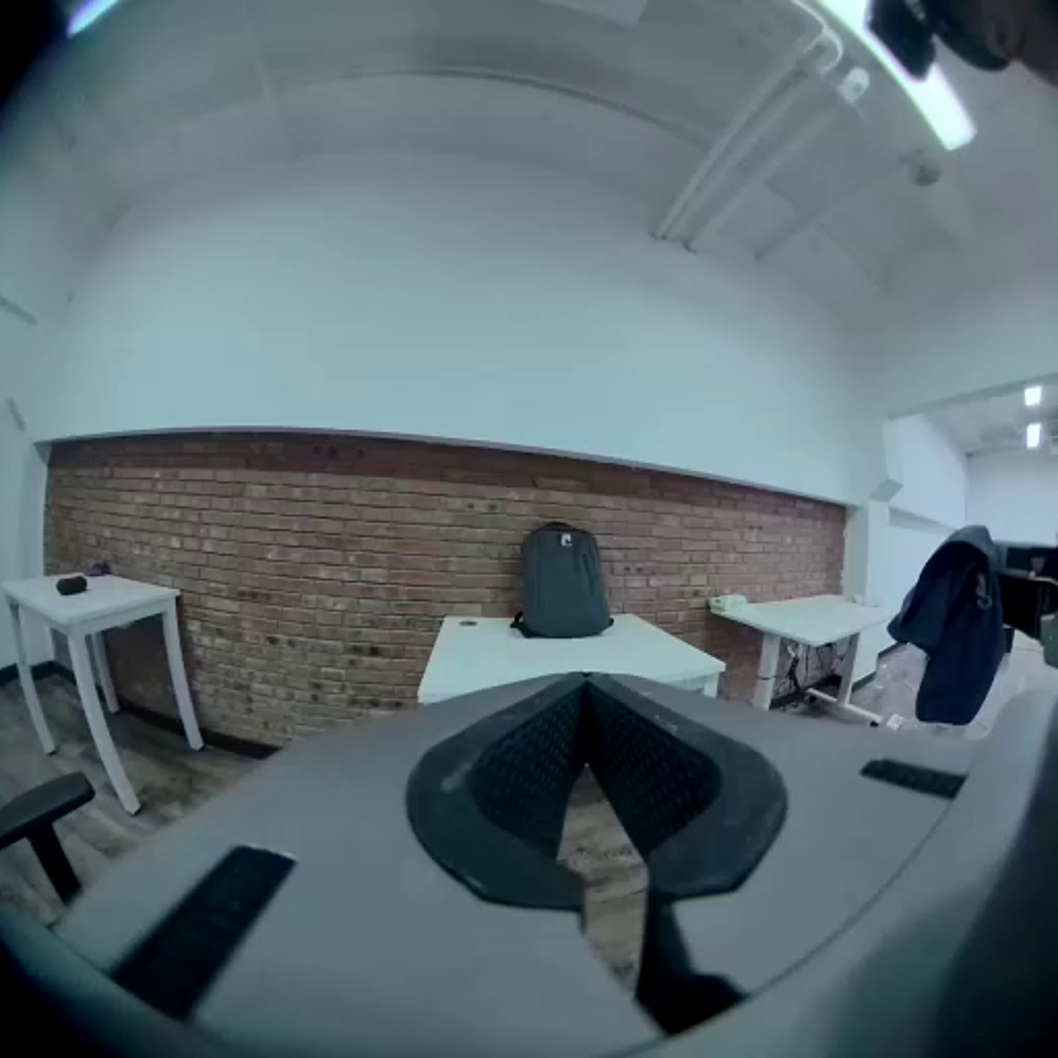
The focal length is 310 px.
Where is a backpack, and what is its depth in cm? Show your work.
Position in the image: (565, 604)
Opposite edges: (523, 580), (602, 580)
Size in pixels = 602 − 523 = 79 px
Real size ≈ 27.0 cm
Distance = focal length × real size / size in pixels = 310 × 27.0 / 79 = 105.9 cm
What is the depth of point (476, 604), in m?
1.162
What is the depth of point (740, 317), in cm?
143.7
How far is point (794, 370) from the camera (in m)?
1.567
